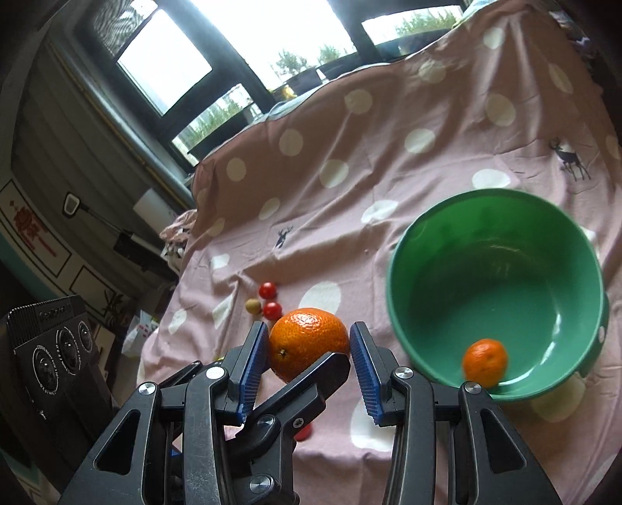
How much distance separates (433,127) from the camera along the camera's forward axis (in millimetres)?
378

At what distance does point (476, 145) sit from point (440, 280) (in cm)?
30.9

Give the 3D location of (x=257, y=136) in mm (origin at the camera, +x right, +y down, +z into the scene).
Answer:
(-140, -347, 561)

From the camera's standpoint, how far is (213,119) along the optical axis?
110.6 centimetres

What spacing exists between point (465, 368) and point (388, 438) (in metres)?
0.09

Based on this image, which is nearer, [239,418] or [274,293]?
[239,418]

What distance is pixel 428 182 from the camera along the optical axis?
0.35m

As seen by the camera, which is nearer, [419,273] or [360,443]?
[360,443]

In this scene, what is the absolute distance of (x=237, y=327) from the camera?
0.38m

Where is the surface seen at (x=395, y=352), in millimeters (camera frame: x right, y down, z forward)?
(79, 78, 201)

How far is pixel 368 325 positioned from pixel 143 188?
1419 mm

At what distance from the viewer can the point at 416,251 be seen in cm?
22.8

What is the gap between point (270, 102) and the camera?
38.82 inches

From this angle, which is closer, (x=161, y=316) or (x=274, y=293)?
(x=274, y=293)

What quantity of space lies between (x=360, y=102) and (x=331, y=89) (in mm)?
84

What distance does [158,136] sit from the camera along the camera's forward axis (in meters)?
1.08

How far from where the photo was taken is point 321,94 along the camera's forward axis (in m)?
0.48

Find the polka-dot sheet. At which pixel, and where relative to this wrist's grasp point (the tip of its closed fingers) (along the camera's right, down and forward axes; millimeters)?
(350, 155), offset (85, -275, 343)
